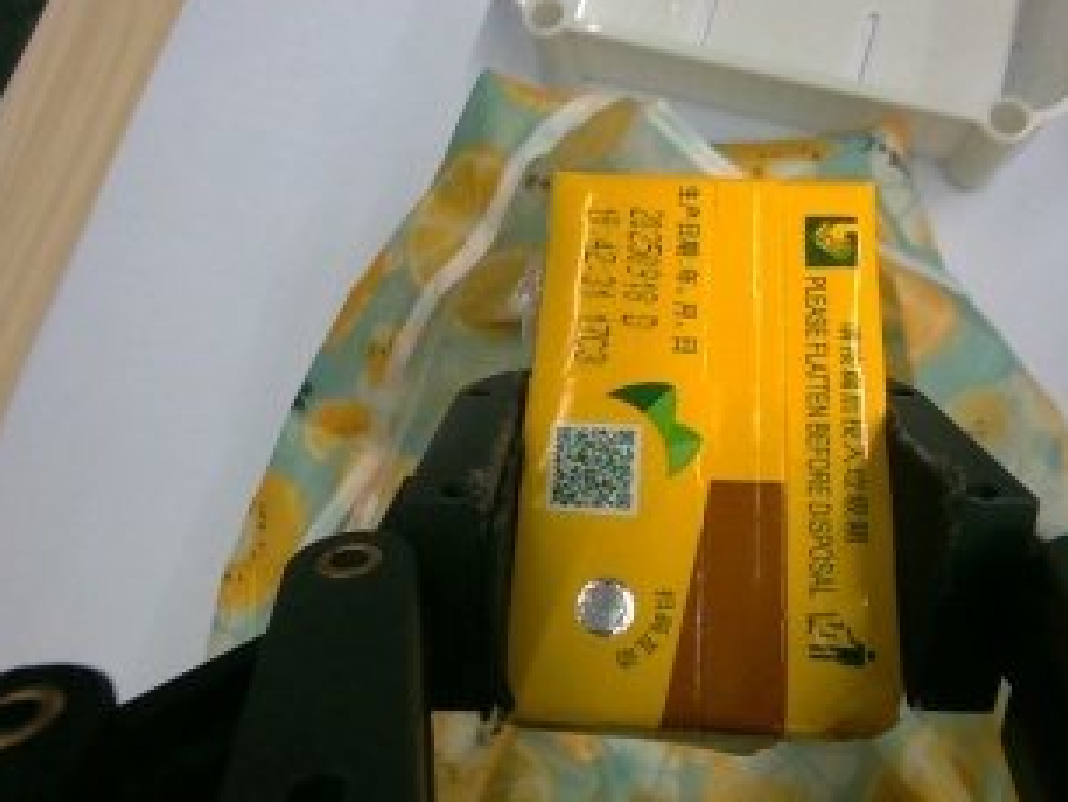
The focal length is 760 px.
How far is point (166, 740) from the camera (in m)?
0.061
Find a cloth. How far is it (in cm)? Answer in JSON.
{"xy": [355, 443], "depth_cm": 25.9}
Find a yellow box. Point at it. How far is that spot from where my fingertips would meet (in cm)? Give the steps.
Where the fingertips would meet: at (681, 432), depth ~ 11.4 cm
Yellow box: at (705, 558), depth ~ 8.2 cm
Forward = object depth - fingertip depth = 8.2 - 11.4 = -3.2 cm
Right of the fingertips ~ 0.0 cm
Down from the fingertips ~ 1.2 cm
Distance = sqrt(forward**2 + right**2 + down**2) = sqrt((-3.2)**2 + 0.0**2 + 1.2**2) = 3.4 cm
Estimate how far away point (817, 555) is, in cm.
8.3
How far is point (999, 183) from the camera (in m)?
0.281
